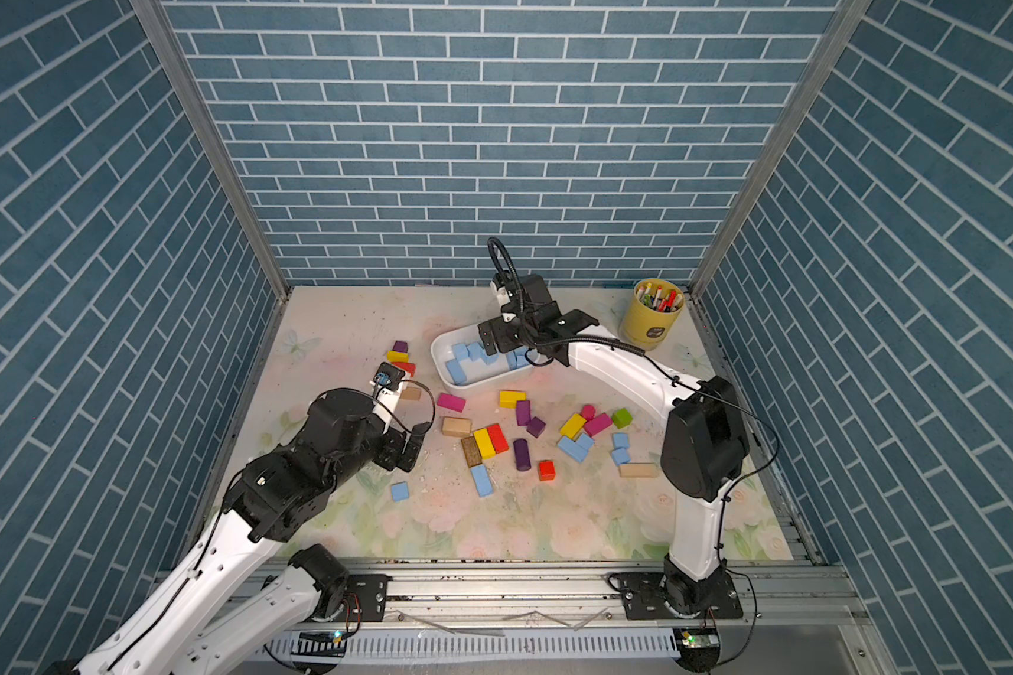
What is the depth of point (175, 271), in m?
0.814
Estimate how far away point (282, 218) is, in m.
1.092
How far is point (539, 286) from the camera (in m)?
0.700
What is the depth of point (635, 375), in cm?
56.6
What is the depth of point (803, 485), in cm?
88.3
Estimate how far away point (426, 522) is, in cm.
83.8
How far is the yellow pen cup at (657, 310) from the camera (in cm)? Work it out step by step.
Edge pixels: (657, 277), (657, 343)
Physical size: about 15.8 cm
Apparent size = 343 - 277 = 66 px
Focal length: about 430 px
Distance = focal length * physical size / apparent size = 430 * 15.8 / 66 = 102.9 cm
